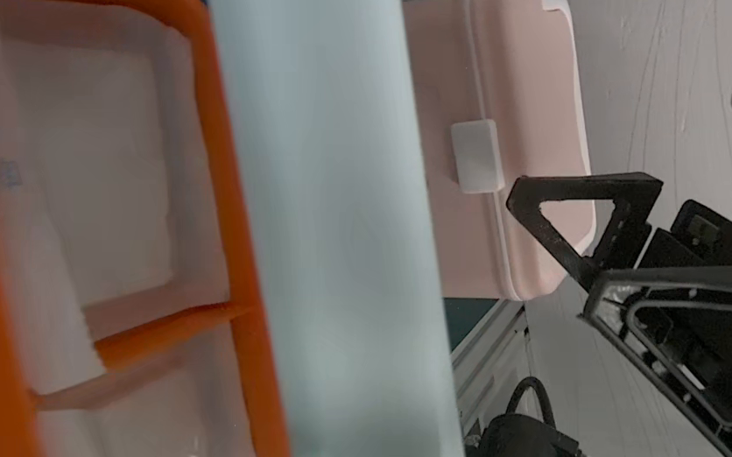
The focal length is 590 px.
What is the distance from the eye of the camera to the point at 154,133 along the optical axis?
22.7 cm

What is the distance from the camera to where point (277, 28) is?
6.9cm

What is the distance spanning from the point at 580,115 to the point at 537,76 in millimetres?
102

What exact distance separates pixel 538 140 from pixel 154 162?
247 millimetres

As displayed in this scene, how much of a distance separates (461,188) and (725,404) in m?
0.24

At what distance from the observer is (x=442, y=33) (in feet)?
1.27

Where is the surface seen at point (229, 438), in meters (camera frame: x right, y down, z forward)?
(-0.047, 0.073, 0.247)

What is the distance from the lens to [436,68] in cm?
39.6

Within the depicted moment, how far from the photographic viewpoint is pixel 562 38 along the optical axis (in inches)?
17.41

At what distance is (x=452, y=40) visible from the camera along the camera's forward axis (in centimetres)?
38.5

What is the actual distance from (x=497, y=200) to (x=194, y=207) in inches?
8.59

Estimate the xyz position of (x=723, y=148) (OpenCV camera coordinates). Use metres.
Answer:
(0.369, -0.079, 0.540)

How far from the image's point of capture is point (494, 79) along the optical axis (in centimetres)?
37.9

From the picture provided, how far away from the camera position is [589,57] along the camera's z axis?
0.60 meters

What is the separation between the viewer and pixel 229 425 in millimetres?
247

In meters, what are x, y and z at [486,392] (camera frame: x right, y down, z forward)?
(0.135, 0.171, 0.650)

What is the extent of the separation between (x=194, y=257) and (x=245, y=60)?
0.573ft

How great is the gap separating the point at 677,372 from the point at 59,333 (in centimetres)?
18.5
